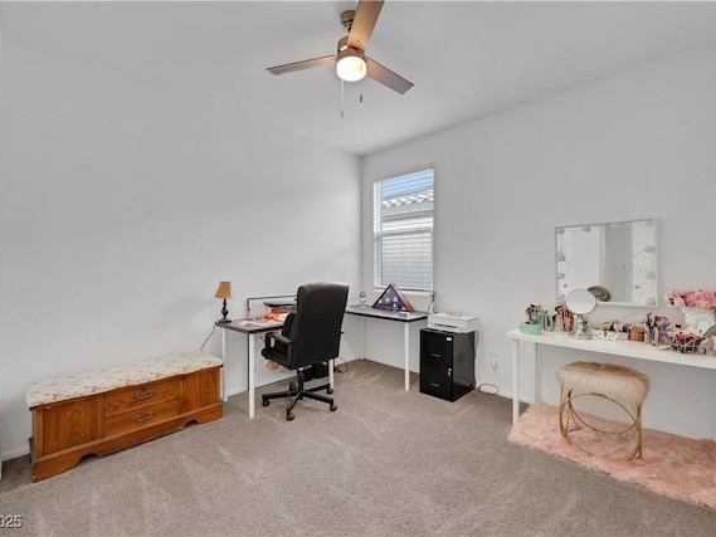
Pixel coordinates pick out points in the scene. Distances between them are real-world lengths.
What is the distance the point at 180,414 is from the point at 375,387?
6.04 feet

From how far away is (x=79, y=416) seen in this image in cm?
227

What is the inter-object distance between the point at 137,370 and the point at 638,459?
3.55 metres

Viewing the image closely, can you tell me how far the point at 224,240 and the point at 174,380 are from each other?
1374 mm

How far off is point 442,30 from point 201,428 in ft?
11.0

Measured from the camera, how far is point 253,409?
3041mm

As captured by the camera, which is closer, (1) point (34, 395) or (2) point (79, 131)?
(1) point (34, 395)

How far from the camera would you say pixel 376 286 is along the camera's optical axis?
4773mm

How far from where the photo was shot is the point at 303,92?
310cm

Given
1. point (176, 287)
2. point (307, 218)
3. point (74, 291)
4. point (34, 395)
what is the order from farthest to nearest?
point (307, 218), point (176, 287), point (74, 291), point (34, 395)

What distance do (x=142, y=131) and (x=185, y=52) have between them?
0.84 meters

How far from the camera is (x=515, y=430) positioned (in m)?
2.74

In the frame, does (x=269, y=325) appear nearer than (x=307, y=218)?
Yes

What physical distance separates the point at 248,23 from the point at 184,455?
286 centimetres

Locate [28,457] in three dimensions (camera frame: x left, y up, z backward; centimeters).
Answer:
(224, -128, -237)

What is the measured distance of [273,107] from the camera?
3.40 meters

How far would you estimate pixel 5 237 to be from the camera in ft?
7.69

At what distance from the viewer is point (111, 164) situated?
2.79 metres

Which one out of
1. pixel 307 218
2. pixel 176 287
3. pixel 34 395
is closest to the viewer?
pixel 34 395

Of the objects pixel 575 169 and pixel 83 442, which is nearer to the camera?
pixel 83 442

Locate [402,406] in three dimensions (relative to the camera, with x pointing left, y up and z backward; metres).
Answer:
(-0.40, -1.26, -3.23)

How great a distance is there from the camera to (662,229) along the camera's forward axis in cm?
265

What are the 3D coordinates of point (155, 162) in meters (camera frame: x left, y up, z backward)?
(1.75, 0.91, -3.03)
